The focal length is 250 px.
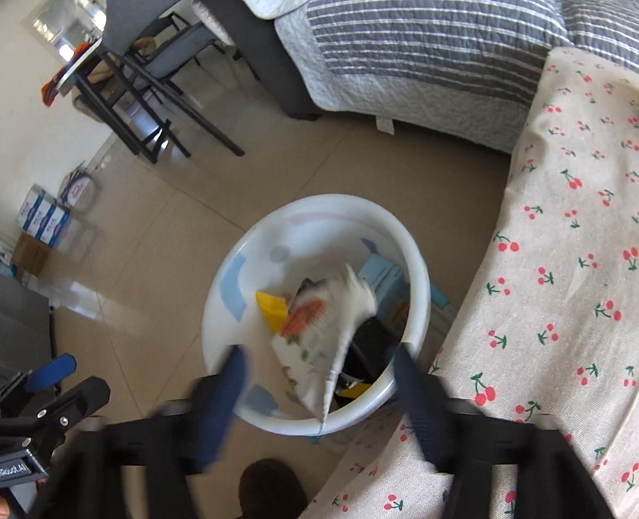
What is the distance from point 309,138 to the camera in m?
0.756

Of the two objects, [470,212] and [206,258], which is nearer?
[470,212]

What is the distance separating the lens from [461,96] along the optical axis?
36.5 centimetres

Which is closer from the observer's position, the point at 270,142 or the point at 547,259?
the point at 547,259

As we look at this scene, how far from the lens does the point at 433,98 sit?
0.409 metres

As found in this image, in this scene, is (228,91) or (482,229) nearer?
(482,229)

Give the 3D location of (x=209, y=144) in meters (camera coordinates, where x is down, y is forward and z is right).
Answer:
(-0.485, 1.005, -0.434)

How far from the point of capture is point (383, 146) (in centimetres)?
62.8

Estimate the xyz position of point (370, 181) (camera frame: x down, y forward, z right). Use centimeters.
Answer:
(-19.1, 60.5, 10.5)

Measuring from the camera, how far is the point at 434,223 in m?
0.502

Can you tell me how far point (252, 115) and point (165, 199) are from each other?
17.93 inches

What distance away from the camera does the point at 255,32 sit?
1.634 feet

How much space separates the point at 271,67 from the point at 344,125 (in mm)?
254

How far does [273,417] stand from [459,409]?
134 mm

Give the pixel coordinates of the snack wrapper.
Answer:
(320, 339)

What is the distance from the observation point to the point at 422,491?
0.359ft

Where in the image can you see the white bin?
[316, 308]

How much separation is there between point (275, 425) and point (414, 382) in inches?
4.64

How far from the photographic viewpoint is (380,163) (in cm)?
61.2
